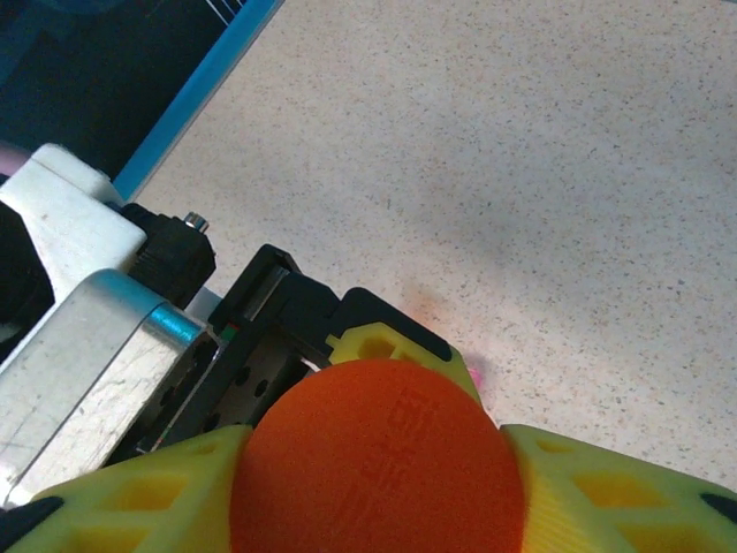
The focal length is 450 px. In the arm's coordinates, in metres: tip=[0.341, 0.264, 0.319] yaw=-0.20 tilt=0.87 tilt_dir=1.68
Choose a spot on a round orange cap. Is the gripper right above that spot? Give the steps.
Round orange cap: pixel (374, 461)
Going straight down, the gripper lands at: (376, 448)
Offset right in the picture ≈ 0.006 m
Offset up in the picture ≈ -0.002 m
Picture right, in the arm's axes = (cos(yaw), sin(yaw)) = (cos(-0.20), sin(-0.20)) = (0.980, -0.199)
Picture up, in the arm's axes = (-sin(yaw), cos(yaw)) = (0.199, 0.980)
Move = offset right × picture right + offset up × picture up = 0.006 × (0.980, -0.199) + (-0.002) × (0.199, 0.980) = (0.005, -0.003) m
Target = tip + move = (0.341, 0.264) + (0.005, -0.003) = (0.346, 0.261) m
Distance to move = √(0.005² + (-0.003)²) = 0.006 m
Lined up (within 0.02 m)? 0.006 < 0.02, so yes
